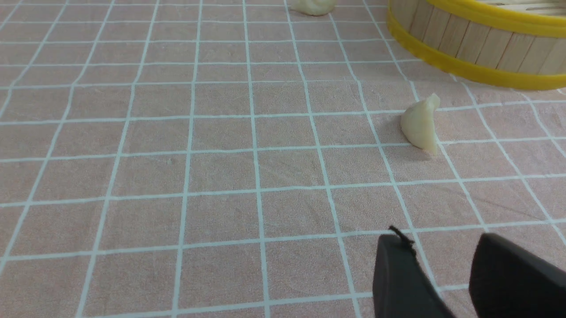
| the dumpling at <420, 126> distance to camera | 0.321 meters. |
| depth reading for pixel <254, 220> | 0.255 meters. |
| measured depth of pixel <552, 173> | 0.297 meters. |
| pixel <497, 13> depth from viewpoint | 0.334 meters. |
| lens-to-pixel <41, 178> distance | 0.271 meters. |
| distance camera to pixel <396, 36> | 0.424 meters. |
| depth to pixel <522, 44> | 0.342 meters. |
